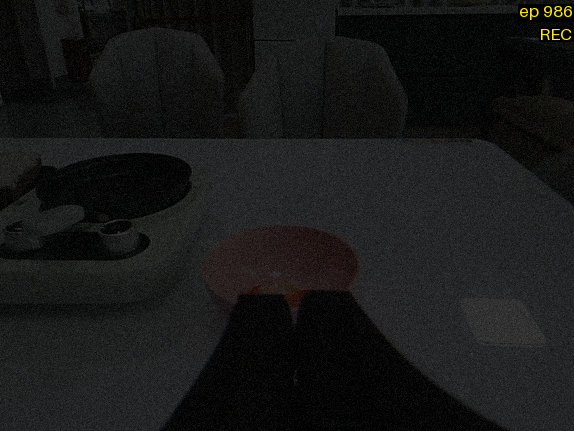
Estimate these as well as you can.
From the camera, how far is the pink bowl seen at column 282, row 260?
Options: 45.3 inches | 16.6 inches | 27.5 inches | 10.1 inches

16.6 inches

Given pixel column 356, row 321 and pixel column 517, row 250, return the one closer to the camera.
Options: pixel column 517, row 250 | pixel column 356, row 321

pixel column 356, row 321

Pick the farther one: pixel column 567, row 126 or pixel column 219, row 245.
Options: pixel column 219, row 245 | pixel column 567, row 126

pixel column 567, row 126

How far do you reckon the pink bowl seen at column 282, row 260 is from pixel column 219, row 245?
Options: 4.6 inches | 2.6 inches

2.6 inches

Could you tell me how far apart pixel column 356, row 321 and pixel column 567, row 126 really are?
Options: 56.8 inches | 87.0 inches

56.8 inches

